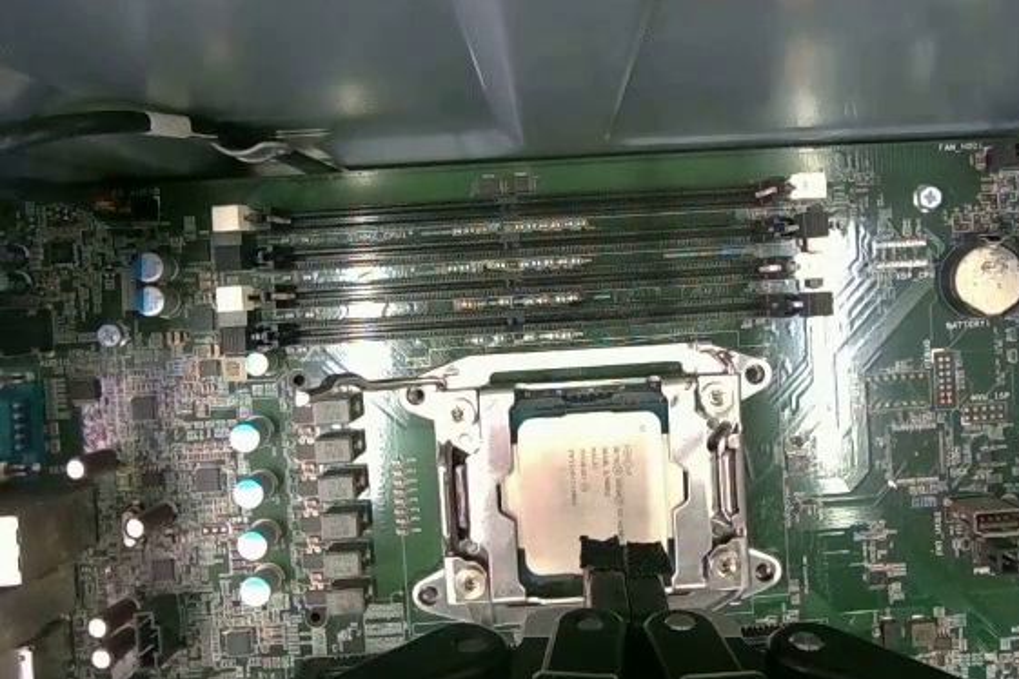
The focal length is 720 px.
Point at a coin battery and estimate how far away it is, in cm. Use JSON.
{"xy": [989, 282], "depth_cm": 20.0}
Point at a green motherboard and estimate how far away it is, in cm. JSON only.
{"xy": [890, 400], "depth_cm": 20.6}
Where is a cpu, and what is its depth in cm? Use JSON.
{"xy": [600, 478], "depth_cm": 19.5}
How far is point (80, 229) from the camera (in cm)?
19.8
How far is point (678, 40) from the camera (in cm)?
11.8
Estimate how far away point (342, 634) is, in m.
0.20
